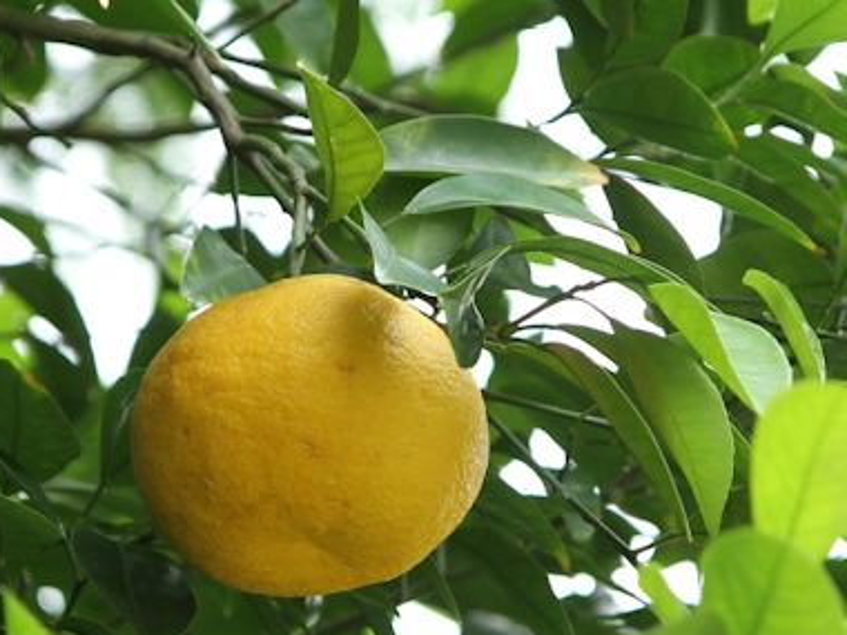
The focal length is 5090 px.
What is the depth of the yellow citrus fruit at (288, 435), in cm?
127.2
